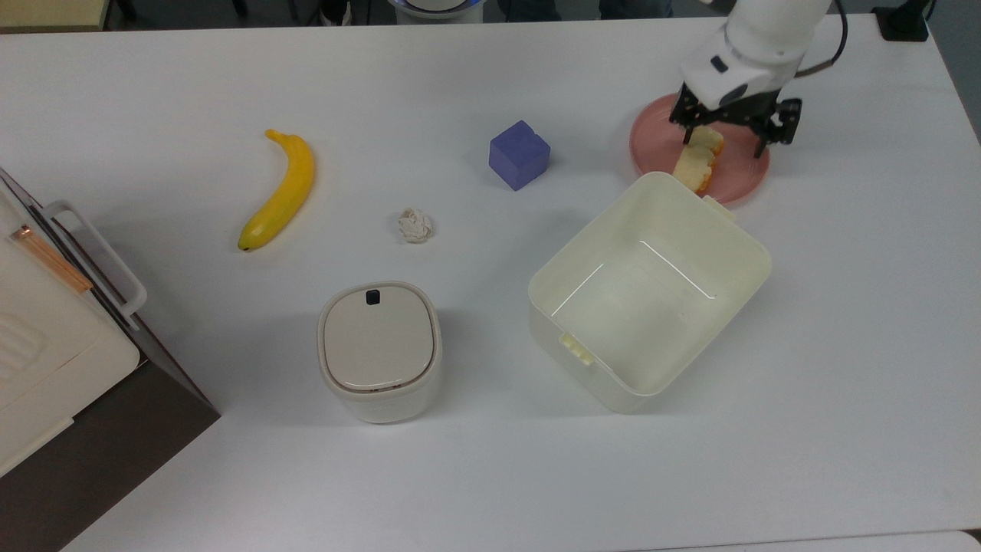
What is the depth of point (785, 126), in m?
0.831
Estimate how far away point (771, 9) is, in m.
0.644
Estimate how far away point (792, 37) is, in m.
0.675
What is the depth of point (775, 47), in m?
0.687
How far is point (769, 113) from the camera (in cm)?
82.2
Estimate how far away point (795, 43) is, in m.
0.684
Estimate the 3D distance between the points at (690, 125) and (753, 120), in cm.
8.1
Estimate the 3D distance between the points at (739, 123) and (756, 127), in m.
0.022
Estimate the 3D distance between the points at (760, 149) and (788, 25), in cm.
25.3
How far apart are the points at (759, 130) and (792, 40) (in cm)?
17.7
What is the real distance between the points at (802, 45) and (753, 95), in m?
0.082
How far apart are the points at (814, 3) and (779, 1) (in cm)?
3.1
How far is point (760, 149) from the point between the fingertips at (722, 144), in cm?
5.2
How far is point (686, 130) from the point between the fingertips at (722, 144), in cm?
5.8
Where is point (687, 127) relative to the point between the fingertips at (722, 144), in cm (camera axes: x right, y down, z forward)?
-5.3, -1.8, -2.1
